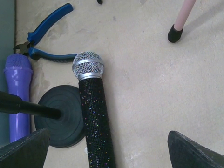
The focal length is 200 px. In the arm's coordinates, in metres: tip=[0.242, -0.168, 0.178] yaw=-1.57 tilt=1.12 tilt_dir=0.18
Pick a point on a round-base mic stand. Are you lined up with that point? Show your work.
Round-base mic stand: pixel (59, 116)
Where the gripper would land if lowered straight down: (150, 143)
Error right in the picture ≈ -0.145 m
Error up in the picture ≈ 0.044 m
Picture right, in the arm's axes = (cos(yaw), sin(yaw)) = (cos(-1.57), sin(-1.57)) = (0.001, -1.000)
Picture up, in the arm's axes = (-sin(yaw), cos(yaw)) = (1.000, 0.001)
Move = error right × picture right + error up × picture up = -0.145 × (0.001, -1.000) + 0.044 × (1.000, 0.001) = (0.044, 0.145) m
Target = tip + move = (0.242, -0.168) + (0.044, 0.145) = (0.286, -0.023) m
Distance to move = √(0.044² + 0.145²) = 0.152 m
Lined up (within 0.02 m)? 0.152 ≥ 0.02, so no
